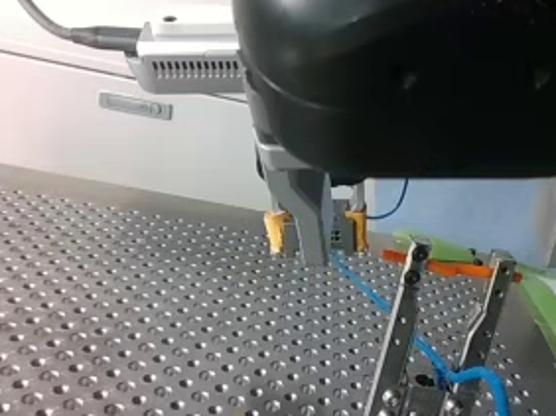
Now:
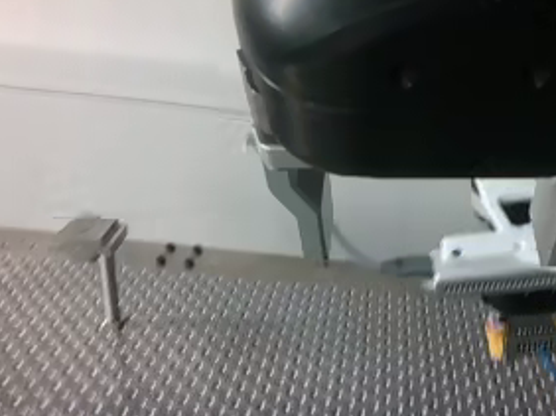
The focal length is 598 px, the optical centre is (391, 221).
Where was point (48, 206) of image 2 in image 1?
out of view
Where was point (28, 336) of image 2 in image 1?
out of view
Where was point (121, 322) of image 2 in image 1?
out of view
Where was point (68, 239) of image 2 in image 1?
out of view
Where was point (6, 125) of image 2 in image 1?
out of view
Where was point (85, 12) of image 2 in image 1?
out of view
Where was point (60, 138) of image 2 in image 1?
out of view
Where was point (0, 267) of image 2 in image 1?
out of view
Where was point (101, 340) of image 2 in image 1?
out of view
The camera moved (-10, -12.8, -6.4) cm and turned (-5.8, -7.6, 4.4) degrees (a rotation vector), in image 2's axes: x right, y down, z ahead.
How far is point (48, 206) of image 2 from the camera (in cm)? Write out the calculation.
In image 1: out of view, so can't triangulate
Estimated depth ~ 116.7 cm
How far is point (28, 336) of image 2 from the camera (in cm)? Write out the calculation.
In image 1: out of view, so can't triangulate
Estimated depth ~ 52.0 cm
